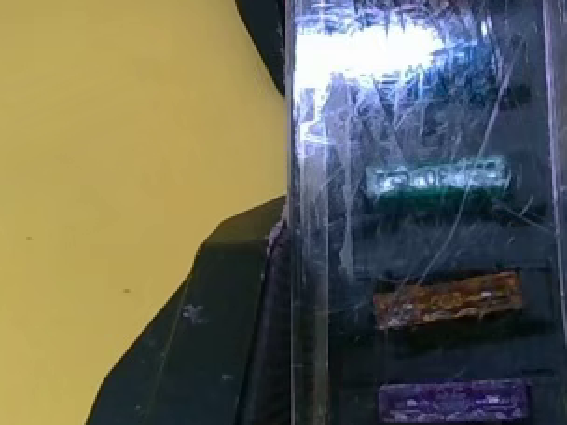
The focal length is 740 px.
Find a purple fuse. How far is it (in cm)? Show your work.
Position in the image: (495, 401)
Edge pixels: (379, 405), (528, 401)
Apparent span = sqrt((528 - 379)**2 + (405 - 401)**2) = 149 px
Physical span ~ 1.7 cm
Distance = focal length * physical span / apparent span = 740 * 1.7 / 149 = 8.4 cm
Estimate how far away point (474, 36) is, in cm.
9.3
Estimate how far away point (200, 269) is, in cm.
7.7
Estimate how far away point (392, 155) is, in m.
0.089
